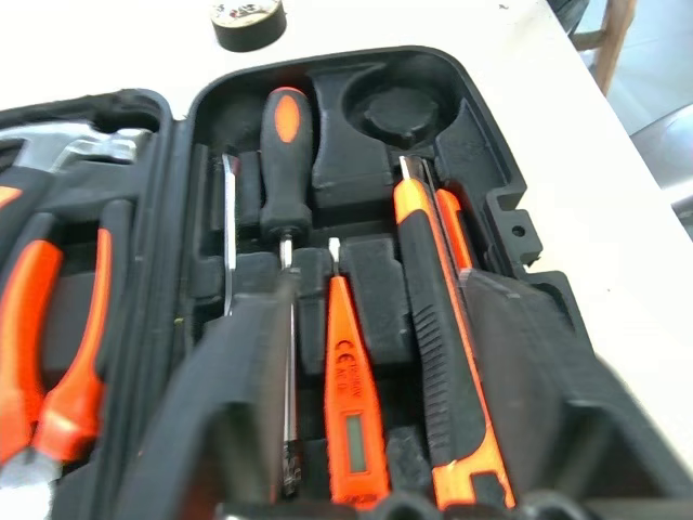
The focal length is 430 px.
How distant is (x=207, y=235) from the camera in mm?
180

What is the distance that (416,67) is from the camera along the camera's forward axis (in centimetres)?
21.2

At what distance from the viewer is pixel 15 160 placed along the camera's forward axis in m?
0.207

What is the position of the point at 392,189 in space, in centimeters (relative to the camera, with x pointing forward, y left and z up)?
(18.2, -1.9, 3.0)

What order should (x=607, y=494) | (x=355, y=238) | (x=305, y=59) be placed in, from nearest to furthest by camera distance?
(x=607, y=494), (x=355, y=238), (x=305, y=59)

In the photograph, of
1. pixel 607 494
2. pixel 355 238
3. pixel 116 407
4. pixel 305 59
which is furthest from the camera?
pixel 305 59

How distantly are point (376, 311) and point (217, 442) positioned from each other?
0.292 ft

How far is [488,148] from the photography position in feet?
0.599

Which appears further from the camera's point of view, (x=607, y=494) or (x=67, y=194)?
(x=67, y=194)

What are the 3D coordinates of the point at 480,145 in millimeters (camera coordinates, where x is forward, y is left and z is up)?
(184, -57, 49)

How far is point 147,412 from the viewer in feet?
0.443

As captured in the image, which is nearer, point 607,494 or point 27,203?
point 607,494

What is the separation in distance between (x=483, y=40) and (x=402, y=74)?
0.083 m

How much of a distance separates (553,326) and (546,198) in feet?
0.464

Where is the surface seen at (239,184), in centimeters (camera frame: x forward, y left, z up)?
(19.9, 5.0, 3.5)

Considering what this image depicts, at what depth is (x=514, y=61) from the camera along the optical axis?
0.248 m

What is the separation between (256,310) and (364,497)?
0.242 ft

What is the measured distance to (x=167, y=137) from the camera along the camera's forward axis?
20.0 centimetres

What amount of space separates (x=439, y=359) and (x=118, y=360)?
0.107m

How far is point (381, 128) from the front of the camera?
204 mm

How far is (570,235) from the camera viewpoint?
185 mm

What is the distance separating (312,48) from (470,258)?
0.632ft

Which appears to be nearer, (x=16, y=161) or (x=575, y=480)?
(x=575, y=480)
